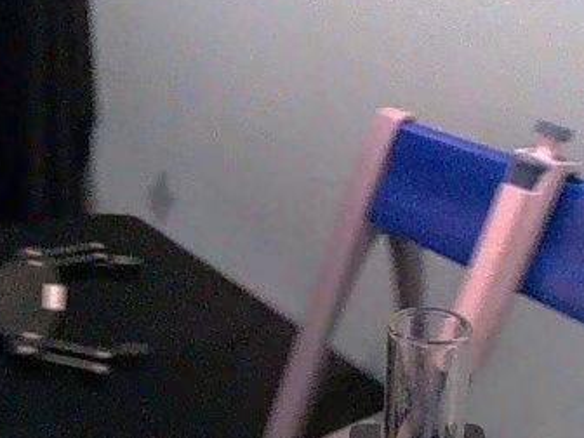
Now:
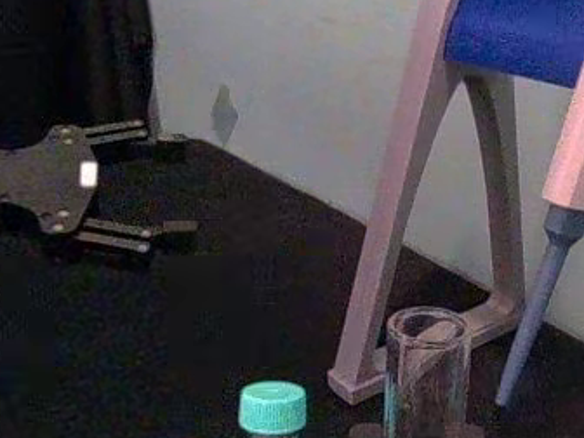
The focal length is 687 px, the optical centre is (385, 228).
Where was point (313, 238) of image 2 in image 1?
[241, 332]
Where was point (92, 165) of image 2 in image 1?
[57, 288]
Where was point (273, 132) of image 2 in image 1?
[209, 222]
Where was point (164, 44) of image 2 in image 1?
[107, 122]
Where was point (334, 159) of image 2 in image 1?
[265, 256]
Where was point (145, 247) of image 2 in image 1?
[103, 368]
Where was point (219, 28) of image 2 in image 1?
[165, 120]
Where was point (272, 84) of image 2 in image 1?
[211, 179]
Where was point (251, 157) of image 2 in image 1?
[185, 241]
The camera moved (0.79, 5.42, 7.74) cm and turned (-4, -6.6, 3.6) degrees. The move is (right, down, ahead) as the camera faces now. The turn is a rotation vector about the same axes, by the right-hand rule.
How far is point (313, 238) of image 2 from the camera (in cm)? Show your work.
In image 1: (241, 332)
Lens distortion: small
Without the rotation = (241, 332) rotated by (4, 6.6, -3.6) degrees = (328, 288)
Parallax in y = 288 - 238 = 50 px
Pixels from centre = 288 - 228 = 60 px
Depth = (focal length * move down - pixels from centre * move ahead) / parallax = (687 * 5.42 - 60 * 7.74) / 50 = (3723.54 - 464.4) / 50 = 3259.14 / 50 = 65.2 cm
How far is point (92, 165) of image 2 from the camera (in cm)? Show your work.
In image 1: (57, 288)
Lens distortion: small
Without the rotation = (57, 288) rotated by (4, 6.6, -3.6) degrees = (153, 255)
Parallax in y = 255 - 165 = 90 px
Pixels from centre = 255 - 228 = 27 px
Depth = (focal length * move down - pixels from centre * move ahead) / parallax = (687 * 5.42 - 27 * 7.74) / 90 = (3723.54 - 208.98) / 90 = 3514.56 / 90 = 39.1 cm
